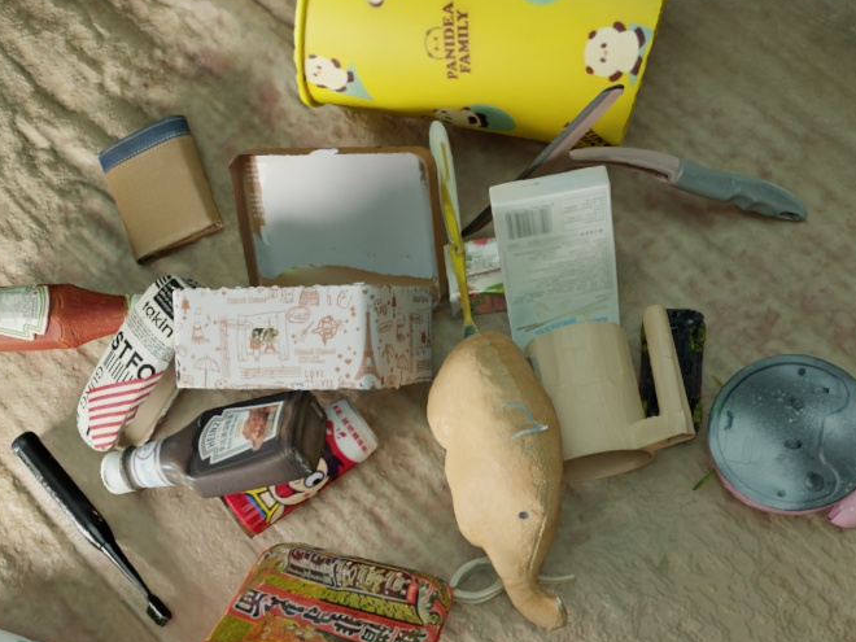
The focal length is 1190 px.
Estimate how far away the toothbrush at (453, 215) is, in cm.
93.6
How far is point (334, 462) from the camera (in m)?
0.943
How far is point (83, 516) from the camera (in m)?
1.003
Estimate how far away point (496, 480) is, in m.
0.829
